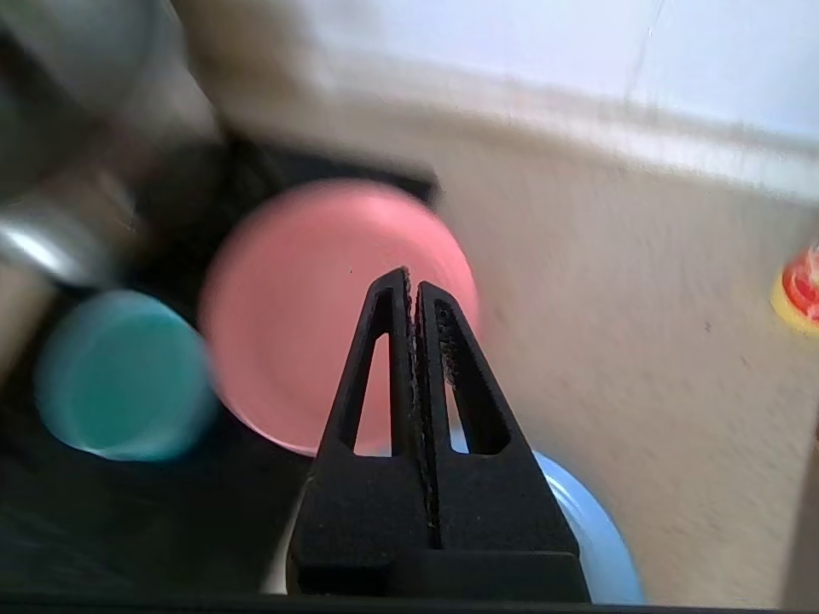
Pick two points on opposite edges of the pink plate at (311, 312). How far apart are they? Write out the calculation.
Physical size ~ 20.3 cm
Opposite edges: (216, 382), (440, 219)
Size in pixels = sqrt((440 - 216)**2 + (382 - 219)**2) = 277 px
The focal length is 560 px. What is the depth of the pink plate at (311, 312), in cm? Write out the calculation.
Distance from the camera = focal length * physical size / size in pixels = 560 * 20.3 / 277 = 41.0 cm
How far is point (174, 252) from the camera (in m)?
0.461
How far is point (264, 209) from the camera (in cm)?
46.0
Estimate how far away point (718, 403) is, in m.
0.352
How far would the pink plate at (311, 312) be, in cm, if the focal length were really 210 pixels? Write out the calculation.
Distance from the camera = focal length * physical size / size in pixels = 210 * 20.3 / 277 = 15.4 cm
